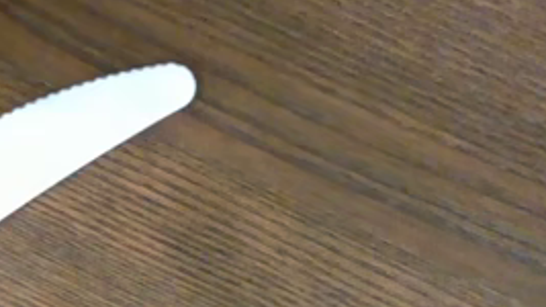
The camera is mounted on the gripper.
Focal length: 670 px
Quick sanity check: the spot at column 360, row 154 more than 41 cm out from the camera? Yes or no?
no

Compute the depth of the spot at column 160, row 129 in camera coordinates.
16.1 cm

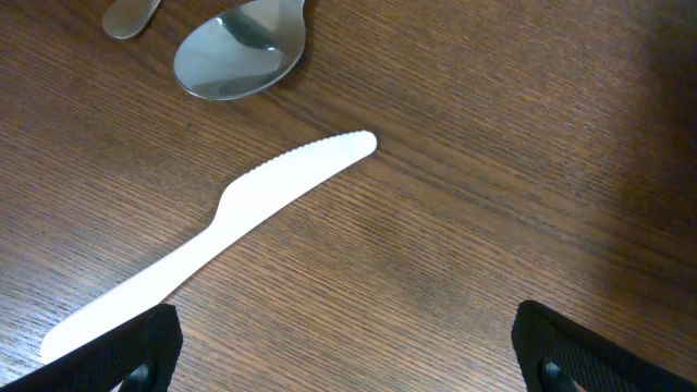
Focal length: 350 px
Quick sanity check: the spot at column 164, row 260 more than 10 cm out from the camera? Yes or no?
yes

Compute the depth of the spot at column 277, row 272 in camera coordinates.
16.0 cm

